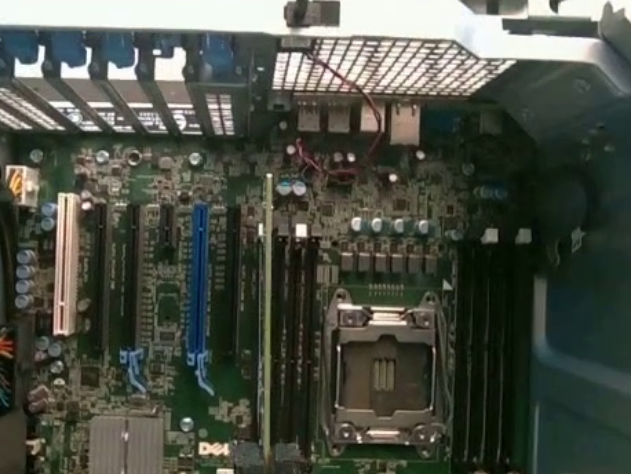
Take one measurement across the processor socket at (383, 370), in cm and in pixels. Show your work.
Actual size ≈ 8.3 cm
Edges: (383, 306), (383, 442)
Size in the image = 442 - 306 = 136 px
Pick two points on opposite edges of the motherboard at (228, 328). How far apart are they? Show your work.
Actual size ≈ 30.2 cm
Edges: (37, 331), (523, 324)
Size in the image = √((523 - 37)² + (331 - 324)²) = 486 px
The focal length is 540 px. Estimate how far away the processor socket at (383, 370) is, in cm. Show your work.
Depth = focal length · actual size / size in the image = 540 · 8.3 / 136 = 33.0 cm
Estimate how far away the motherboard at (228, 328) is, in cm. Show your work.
Depth = focal length · actual size / size in the image = 540 · 30.2 / 486 = 33.6 cm
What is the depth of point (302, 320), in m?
0.34
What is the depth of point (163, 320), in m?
0.34
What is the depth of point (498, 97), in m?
0.29
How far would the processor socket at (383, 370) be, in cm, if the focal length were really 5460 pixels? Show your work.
Depth = focal length · actual size / size in the image = 5460 · 8.3 / 136 = 333.2 cm
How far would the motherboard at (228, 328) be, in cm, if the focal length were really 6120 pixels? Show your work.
Depth = focal length · actual size / size in the image = 6120 · 30.2 / 486 = 380.3 cm
